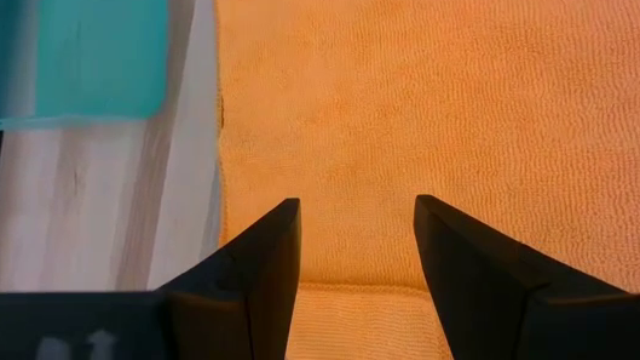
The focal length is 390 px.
Per the wrist feed, pointing the jaws at the orange towel near x=449, y=69 needs a move up.
To be level with the orange towel near x=449, y=69, the gripper must still advance 0.097 meters.
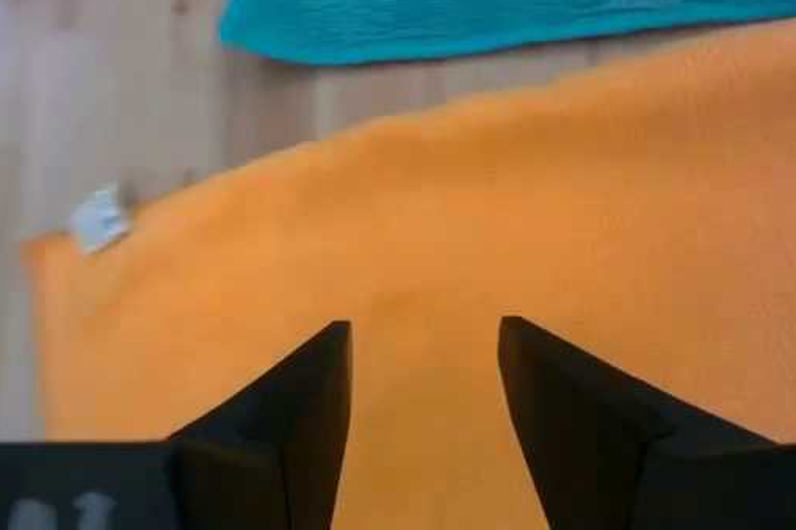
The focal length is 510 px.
Per the wrist feed, pointing the jaws at the bright orange cloth towel near x=528, y=201 needs a move up.
To be level with the bright orange cloth towel near x=528, y=201, the gripper must still advance 0.049 meters.
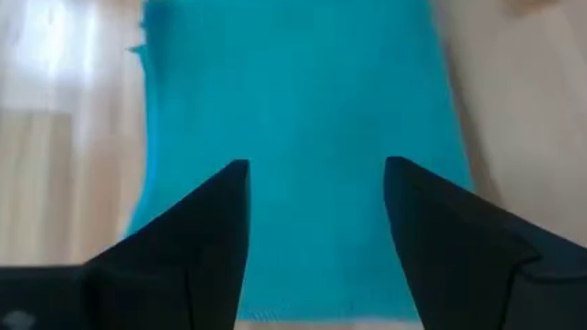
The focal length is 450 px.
To be level with the towel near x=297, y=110, the gripper must still advance 0.073 meters.
